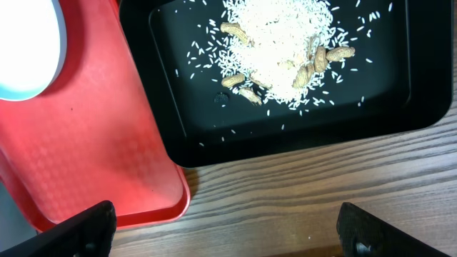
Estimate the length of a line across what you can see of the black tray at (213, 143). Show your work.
Actual size ≈ 27.9 cm
Opposite edges: (143, 83), (452, 83)
Size in pixels = 452 − 143 = 309 px
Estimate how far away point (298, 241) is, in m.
0.307
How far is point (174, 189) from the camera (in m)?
0.316
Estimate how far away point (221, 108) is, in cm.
27.0
